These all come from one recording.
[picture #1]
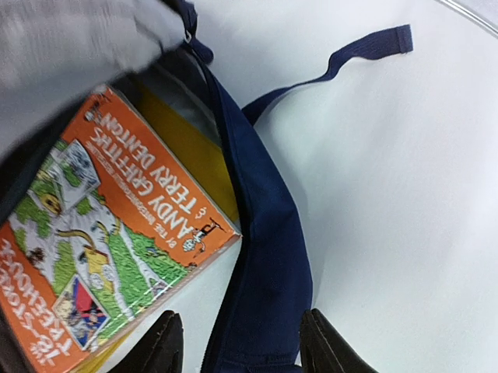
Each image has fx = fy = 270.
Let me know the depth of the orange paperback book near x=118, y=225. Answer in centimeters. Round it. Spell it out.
Fifteen centimetres.
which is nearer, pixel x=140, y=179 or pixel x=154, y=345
Pixel x=154, y=345.
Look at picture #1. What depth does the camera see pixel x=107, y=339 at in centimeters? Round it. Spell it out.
Thirteen centimetres.
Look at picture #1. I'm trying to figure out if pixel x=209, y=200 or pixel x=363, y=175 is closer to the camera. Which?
Pixel x=209, y=200.
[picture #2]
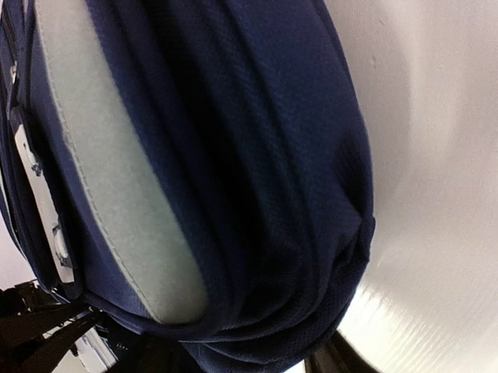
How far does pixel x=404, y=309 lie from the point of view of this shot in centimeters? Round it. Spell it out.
Nine centimetres.
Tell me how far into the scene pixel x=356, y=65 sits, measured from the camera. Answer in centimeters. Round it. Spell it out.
Nine centimetres.
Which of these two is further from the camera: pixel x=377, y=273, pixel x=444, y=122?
Pixel x=377, y=273.
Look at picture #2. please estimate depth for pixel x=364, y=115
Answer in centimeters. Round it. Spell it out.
Nine centimetres.
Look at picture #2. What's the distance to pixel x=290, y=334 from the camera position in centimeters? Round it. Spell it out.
Seven centimetres.
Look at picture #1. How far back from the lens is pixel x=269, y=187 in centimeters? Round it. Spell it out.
Sixteen centimetres.
